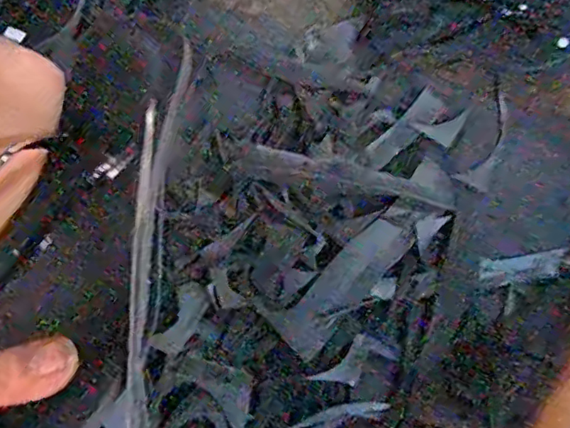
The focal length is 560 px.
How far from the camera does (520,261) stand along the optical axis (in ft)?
2.051

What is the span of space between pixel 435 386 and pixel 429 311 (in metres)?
0.080

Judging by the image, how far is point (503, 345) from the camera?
58.5cm

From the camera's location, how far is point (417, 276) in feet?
2.090

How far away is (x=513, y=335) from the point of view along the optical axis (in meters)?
0.588

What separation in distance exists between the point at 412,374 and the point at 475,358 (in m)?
0.067

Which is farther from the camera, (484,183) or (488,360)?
(484,183)

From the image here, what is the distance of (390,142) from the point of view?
67.9 centimetres

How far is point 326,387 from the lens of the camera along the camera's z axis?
0.603 m

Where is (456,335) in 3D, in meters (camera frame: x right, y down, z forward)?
(0.185, 0.131, 0.607)

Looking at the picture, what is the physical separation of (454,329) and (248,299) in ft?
0.741

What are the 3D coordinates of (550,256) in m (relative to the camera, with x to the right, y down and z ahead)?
(0.290, 0.047, 0.617)

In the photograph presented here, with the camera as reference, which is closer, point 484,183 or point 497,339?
point 497,339

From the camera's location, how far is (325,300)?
2.062 ft

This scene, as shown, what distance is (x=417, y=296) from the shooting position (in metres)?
0.629

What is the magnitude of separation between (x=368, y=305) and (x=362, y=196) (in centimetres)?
12.6

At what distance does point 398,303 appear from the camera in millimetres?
627

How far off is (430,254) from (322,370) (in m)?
0.179

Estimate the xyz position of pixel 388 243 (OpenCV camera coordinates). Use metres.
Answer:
(0.119, 0.034, 0.647)

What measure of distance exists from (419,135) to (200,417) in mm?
403

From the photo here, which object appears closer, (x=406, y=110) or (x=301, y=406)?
(x=301, y=406)
